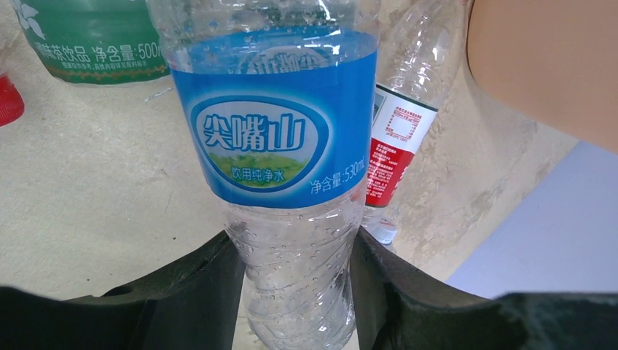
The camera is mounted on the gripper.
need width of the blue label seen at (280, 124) I'd estimate 0.056 m.
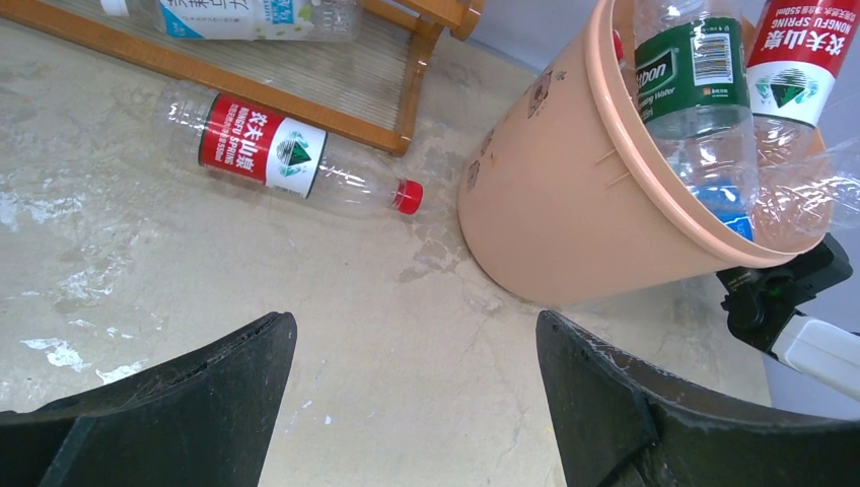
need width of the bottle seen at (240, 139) I'd estimate 0.058 m.
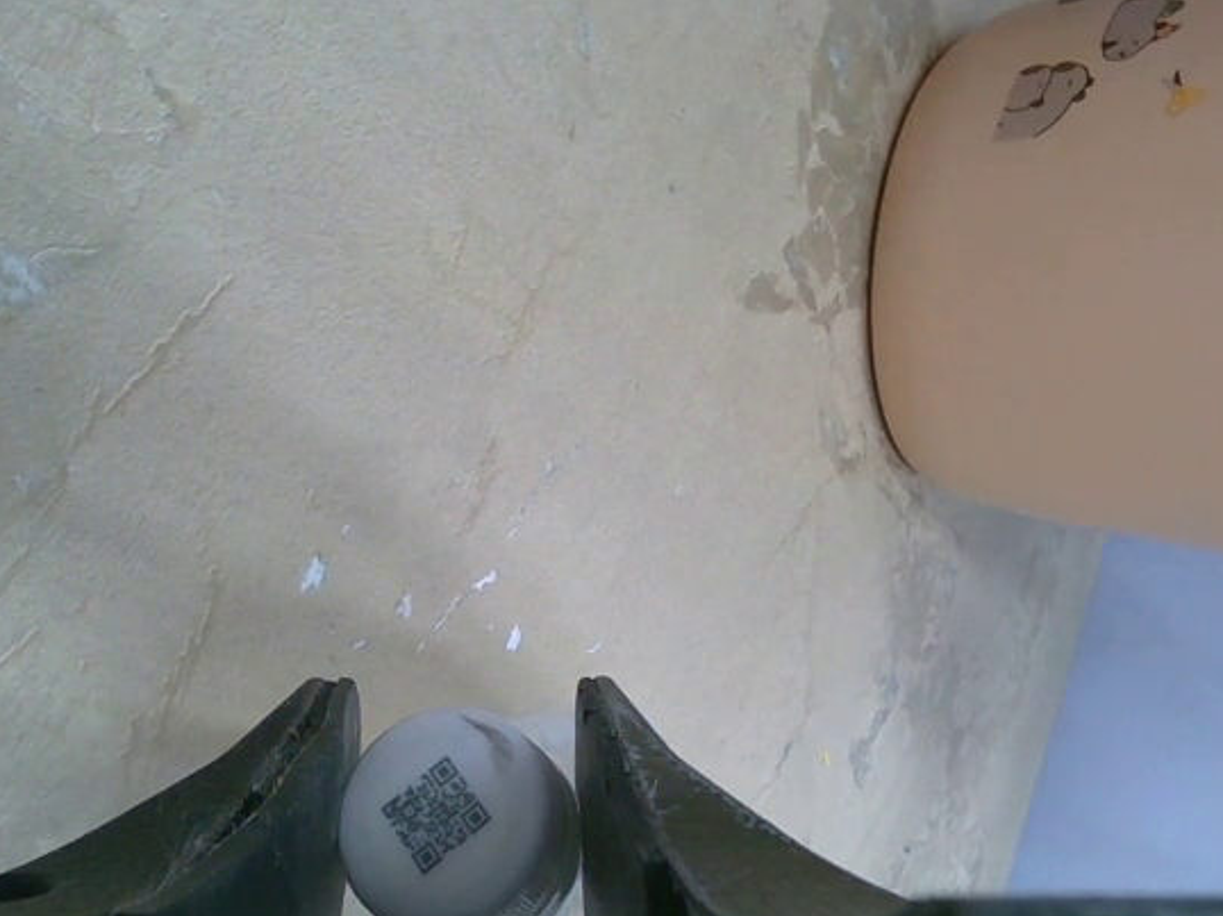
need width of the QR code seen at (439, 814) I'd estimate 0.010 m.
